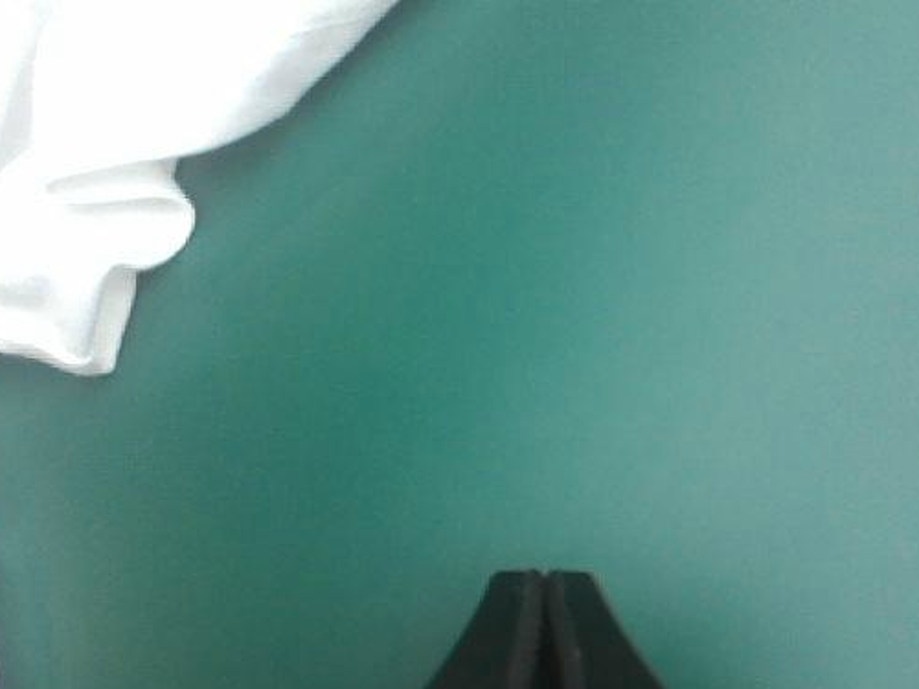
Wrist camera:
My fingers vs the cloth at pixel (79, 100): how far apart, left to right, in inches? Left by 3.3in.
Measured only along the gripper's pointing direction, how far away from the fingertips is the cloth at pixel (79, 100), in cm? 7.2cm.
